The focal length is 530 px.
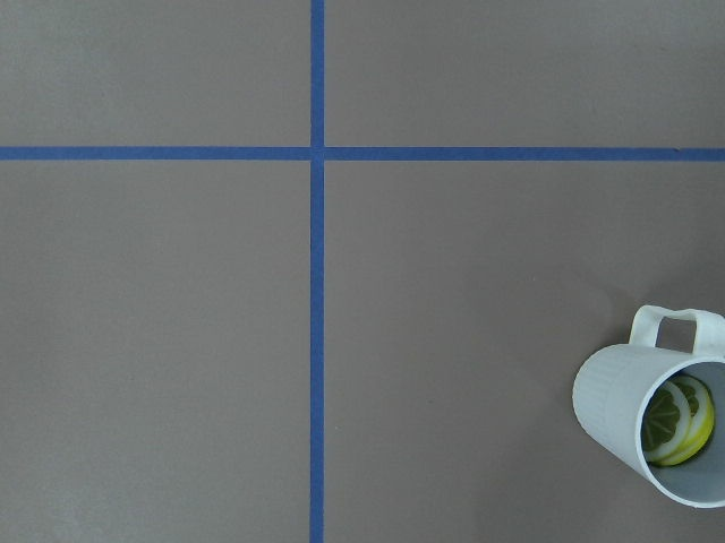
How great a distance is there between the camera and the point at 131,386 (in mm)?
379

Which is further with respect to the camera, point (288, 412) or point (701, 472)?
point (288, 412)

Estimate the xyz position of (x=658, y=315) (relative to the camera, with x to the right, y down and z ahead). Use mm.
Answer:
(205, 28, 364)

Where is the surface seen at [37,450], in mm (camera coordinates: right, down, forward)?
(-234, 127, 377)

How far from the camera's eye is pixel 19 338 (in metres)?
0.379

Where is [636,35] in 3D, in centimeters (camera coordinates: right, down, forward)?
(20.2, -17.7, 38.8)

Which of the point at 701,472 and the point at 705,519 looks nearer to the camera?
the point at 701,472

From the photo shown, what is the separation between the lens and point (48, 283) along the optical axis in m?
0.380

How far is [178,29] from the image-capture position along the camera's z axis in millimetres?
384

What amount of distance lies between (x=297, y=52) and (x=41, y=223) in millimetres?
223

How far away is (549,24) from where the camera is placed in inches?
15.27

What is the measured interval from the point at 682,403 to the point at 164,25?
440 millimetres

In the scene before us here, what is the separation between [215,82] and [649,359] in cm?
34.6

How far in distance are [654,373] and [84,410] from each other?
0.376 metres

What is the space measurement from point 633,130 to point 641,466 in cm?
23.9

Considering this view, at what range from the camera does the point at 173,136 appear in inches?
15.08

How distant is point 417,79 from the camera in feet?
1.266

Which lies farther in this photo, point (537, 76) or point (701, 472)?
point (537, 76)

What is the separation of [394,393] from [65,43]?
35.1cm

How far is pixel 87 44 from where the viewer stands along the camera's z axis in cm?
38.3

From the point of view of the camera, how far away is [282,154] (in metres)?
0.384
